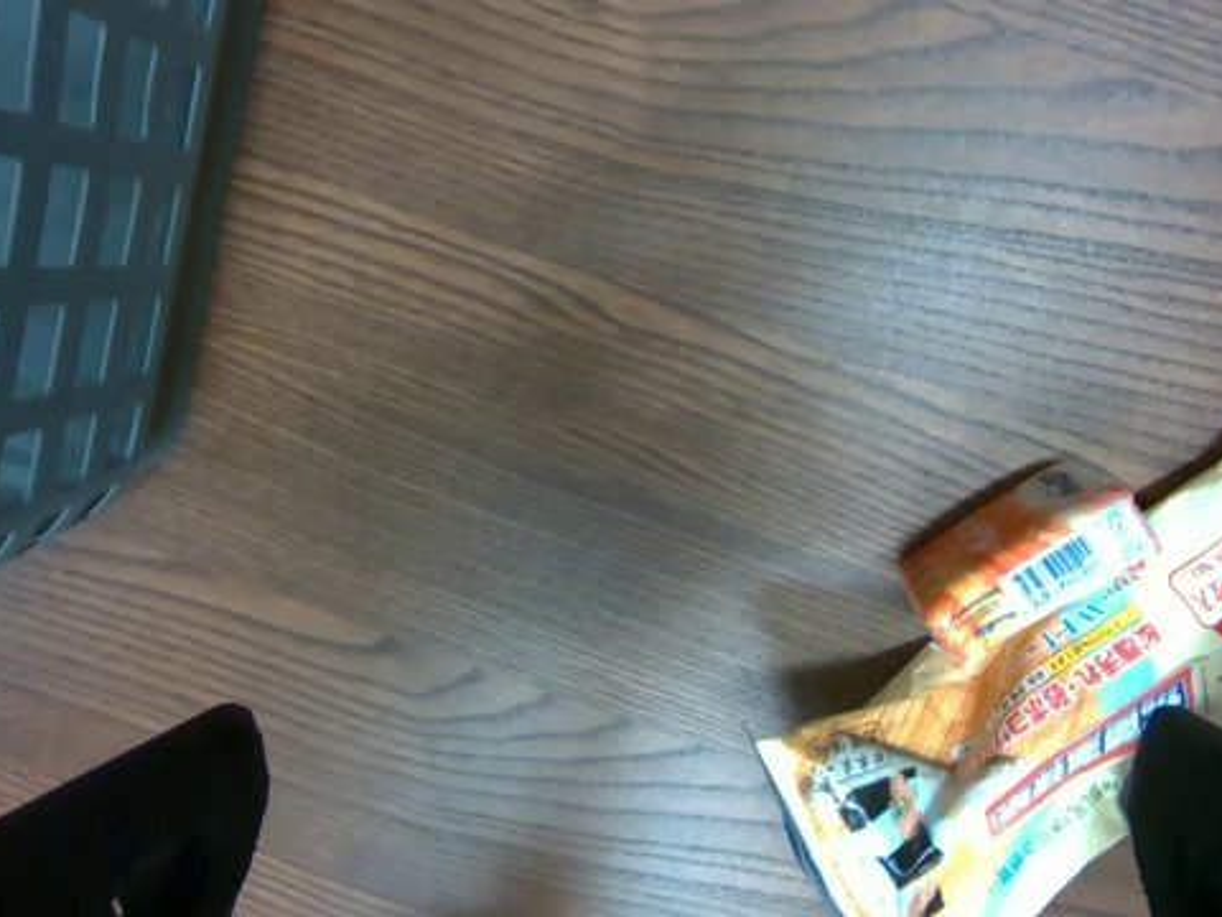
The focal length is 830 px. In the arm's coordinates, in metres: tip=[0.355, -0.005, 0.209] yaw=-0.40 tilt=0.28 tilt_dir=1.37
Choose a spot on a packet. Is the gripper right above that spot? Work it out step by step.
Packet: at (1215, 632)
Where the gripper would land: (715, 447)
Error right in the picture ≈ 0.181 m
Error up in the picture ≈ -0.061 m
Picture right, in the arm's axes = (cos(yaw), sin(yaw)) = (cos(-0.40), sin(-0.40)) = (0.921, -0.389)
Picture up, in the arm's axes = (-sin(yaw), cos(yaw)) = (0.389, 0.921)
Move = error right × picture right + error up × picture up = 0.181 × (0.921, -0.389) + (-0.061) × (0.389, 0.921) = (0.143, -0.127) m
Goal = tip + move = (0.355, -0.005) + (0.143, -0.127) = (0.498, -0.132) m
Length of the move = √(0.143² + (-0.127)²) = 0.191 m
Lined up (within 0.02 m)? 0.191 ≥ 0.02, so no
